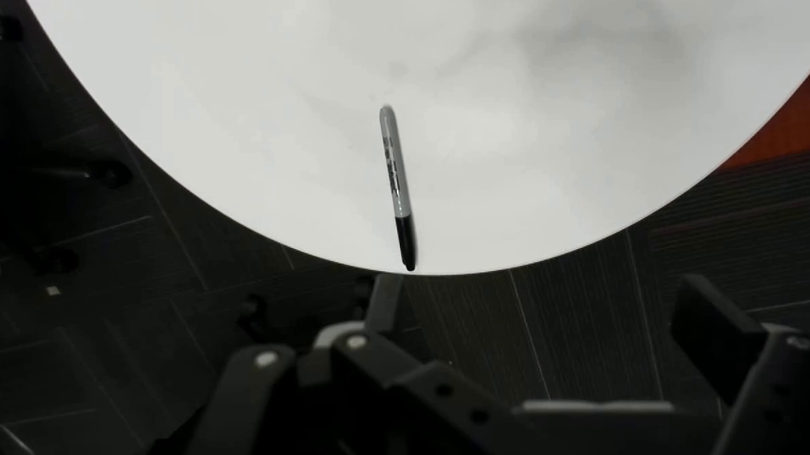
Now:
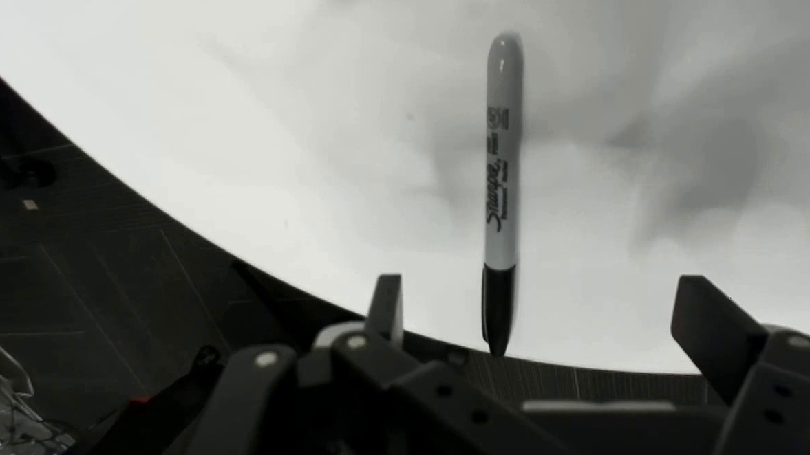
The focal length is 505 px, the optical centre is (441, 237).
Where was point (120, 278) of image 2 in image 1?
[132, 351]
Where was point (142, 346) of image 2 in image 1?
[151, 416]
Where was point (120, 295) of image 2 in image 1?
[132, 368]
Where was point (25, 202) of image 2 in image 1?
[48, 289]
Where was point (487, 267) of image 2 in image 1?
[396, 217]
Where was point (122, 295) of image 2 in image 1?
[134, 367]
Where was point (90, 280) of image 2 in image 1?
[104, 355]
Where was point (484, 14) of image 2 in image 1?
[375, 98]
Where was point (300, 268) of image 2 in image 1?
[301, 236]
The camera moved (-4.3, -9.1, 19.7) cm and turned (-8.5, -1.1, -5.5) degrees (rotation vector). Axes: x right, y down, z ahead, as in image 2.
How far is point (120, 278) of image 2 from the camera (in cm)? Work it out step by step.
Match in image 1: (132, 351)
Lens distortion: small
Corrected for the turn = (132, 351) rotated by (8.5, 1.1, 5.5) degrees = (145, 245)
Shift in y = 245 − 278 = -33 px
Pixels from centre = 245 − 237 = 8 px
Depth = (focal length × move down − pixels from centre × move ahead) ÷ shift = (505 × (-9.1) − 8 × 19.7) ÷ (-33) = (-4595.5 − 157.6) ÷ (-33) = -4753.1 ÷ (-33) = 144.0 cm
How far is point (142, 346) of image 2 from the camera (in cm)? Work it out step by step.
Match in image 1: (151, 416)
Lens distortion: small
Corrected for the turn = (151, 416) rotated by (8.5, 1.1, 5.5) degrees = (162, 308)
Shift in y = 308 − 346 = -38 px
Pixels from centre = 308 − 237 = 71 px
Depth = (focal length × move down − pixels from centre × move ahead) ÷ shift = (505 × (-9.1) − 71 × 19.7) ÷ (-38) = (-4595.5 − 1398.7) ÷ (-38) = -5994.2 ÷ (-38) = 157.7 cm
